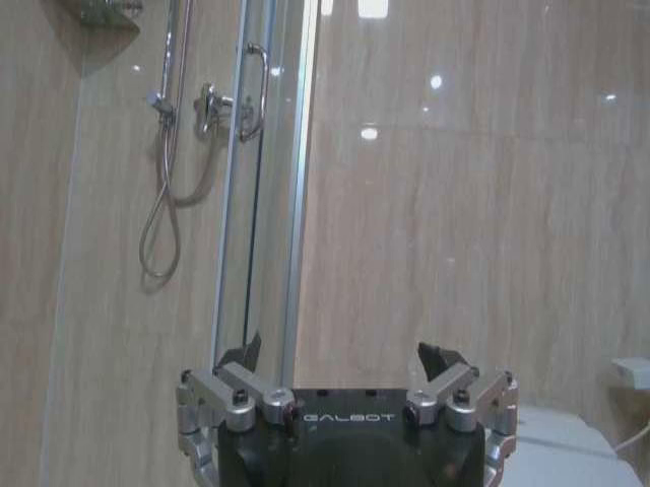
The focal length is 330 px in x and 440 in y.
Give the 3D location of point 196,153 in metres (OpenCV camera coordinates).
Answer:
(-0.423, -0.226, 1.051)

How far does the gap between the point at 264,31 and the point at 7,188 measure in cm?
82.9

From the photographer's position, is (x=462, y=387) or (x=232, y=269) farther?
(x=232, y=269)

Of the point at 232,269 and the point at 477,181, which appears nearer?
the point at 232,269

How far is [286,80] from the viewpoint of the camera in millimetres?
992

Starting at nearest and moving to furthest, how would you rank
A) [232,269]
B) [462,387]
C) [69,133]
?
[462,387]
[232,269]
[69,133]

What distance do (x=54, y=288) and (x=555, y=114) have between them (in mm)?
1629

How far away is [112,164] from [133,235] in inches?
7.76

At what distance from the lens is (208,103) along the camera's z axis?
1010 mm

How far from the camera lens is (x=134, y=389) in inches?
40.53

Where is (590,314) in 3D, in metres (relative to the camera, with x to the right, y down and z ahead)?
(0.719, 0.138, 0.888)

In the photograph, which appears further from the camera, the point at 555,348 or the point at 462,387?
the point at 555,348

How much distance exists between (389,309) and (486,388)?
84.1cm

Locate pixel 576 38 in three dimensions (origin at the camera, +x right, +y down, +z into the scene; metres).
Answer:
(0.744, -0.471, 0.972)

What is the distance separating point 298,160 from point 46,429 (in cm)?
103.3

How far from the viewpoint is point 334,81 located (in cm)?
104.8

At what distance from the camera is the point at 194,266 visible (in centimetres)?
103.8

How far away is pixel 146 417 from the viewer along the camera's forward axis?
1016mm

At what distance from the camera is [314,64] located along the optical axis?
1.044 m

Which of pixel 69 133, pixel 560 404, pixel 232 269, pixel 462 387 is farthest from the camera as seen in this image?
pixel 69 133

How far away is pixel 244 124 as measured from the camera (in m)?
0.630

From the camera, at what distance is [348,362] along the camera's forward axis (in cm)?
95.4

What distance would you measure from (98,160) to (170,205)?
0.290 metres
